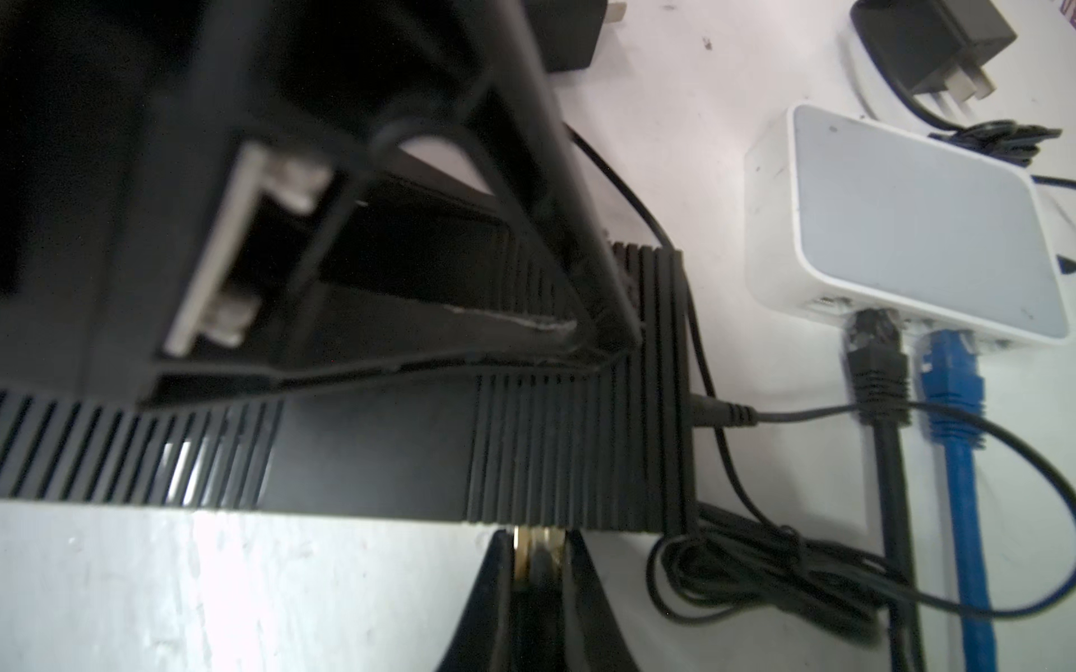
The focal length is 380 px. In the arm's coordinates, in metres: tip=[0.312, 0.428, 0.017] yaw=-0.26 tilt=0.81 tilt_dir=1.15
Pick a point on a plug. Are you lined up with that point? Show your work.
Plug: pixel (538, 549)
Going straight down, the gripper lands at: (531, 545)
Offset right in the picture: about -0.001 m
Offset up in the picture: about 0.002 m
Picture right, in the arm's axes = (cos(yaw), sin(yaw)) = (cos(-0.26), sin(-0.26)) = (0.966, -0.257)
Picture up, in the arm's axes = (-sin(yaw), cos(yaw)) = (0.257, 0.966)
Move = offset right * picture right + offset up * picture up = -0.001 * (0.966, -0.257) + 0.002 * (0.257, 0.966) = (0.000, 0.002) m
New position = tip + move = (0.312, 0.428) + (0.000, 0.002) = (0.312, 0.430) m
Length of the move = sqrt(0.000^2 + 0.002^2) = 0.002 m
Lined up (within 0.02 m)? 0.002 < 0.02, so yes
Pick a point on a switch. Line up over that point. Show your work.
Switch: pixel (465, 443)
Going straight down, the gripper lands at: (531, 545)
Offset right in the picture: about -0.017 m
Offset up in the picture: about 0.022 m
Picture right, in the arm's axes = (cos(yaw), sin(yaw)) = (cos(-0.26), sin(-0.26)) = (0.966, -0.257)
Picture up, in the arm's axes = (-sin(yaw), cos(yaw)) = (0.257, 0.966)
Move = offset right * picture right + offset up * picture up = -0.017 * (0.966, -0.257) + 0.022 * (0.257, 0.966) = (-0.011, 0.026) m
New position = tip + move = (0.312, 0.428) + (-0.011, 0.026) = (0.301, 0.454) m
Length of the move = sqrt((-0.011)^2 + 0.026^2) = 0.028 m
Lined up to begin with (within 0.02 m)? 0.028 >= 0.02, so no
